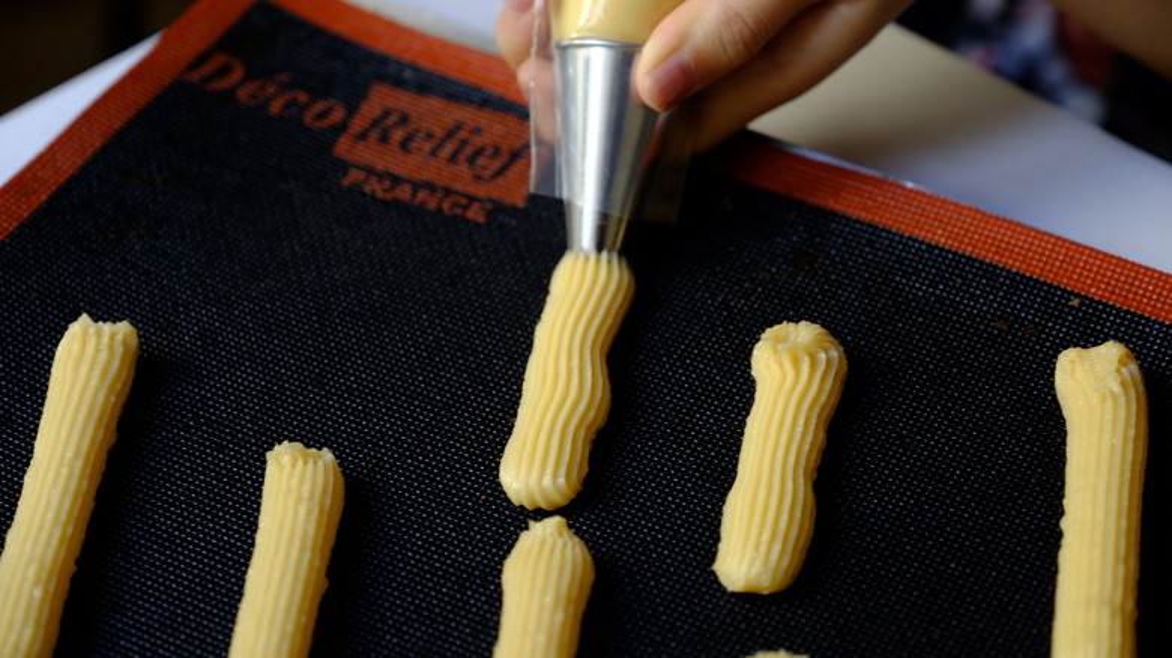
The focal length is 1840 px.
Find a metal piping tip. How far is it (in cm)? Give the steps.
Position in the image: (600, 140)
Edges: (598, 39), (600, 250)
Apparent size = √((600 − 598)² + (250 − 39)²) = 211 px
Actual size ≈ 4.9 cm
Depth = focal length × actual size ÷ apparent size = 1840 × 4.9 ÷ 211 = 42.7 cm
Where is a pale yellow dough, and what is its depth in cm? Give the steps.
Position in the image: (779, 457)
Edges: (752, 589), (809, 325)
Apparent size = √((809 − 752)² + (589 − 325)²) = 270 px
Actual size ≈ 5.9 cm
Depth = focal length × actual size ÷ apparent size = 1840 × 5.9 ÷ 270 = 40.2 cm
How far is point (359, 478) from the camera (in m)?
0.41
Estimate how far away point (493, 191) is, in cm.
45.7
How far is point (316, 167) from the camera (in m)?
0.46
